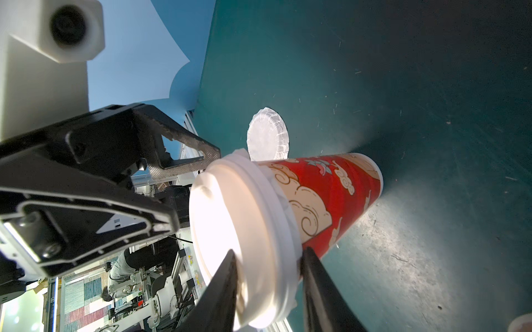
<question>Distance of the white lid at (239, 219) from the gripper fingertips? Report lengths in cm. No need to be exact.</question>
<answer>I estimate 3 centimeters.</answer>
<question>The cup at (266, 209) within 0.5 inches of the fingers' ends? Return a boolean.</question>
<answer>false</answer>
